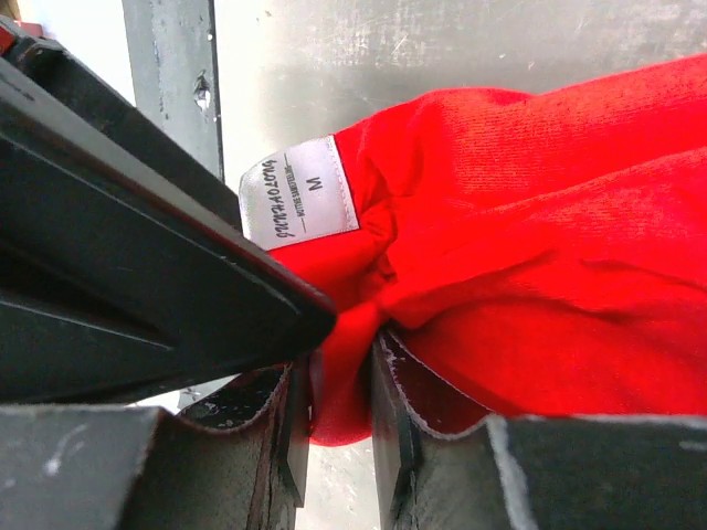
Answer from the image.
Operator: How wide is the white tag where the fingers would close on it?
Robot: roughly 0.035 m
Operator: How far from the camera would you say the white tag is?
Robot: roughly 0.131 m
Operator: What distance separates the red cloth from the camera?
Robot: roughly 0.093 m
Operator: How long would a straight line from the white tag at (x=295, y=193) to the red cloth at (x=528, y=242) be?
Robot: roughly 0.069 m
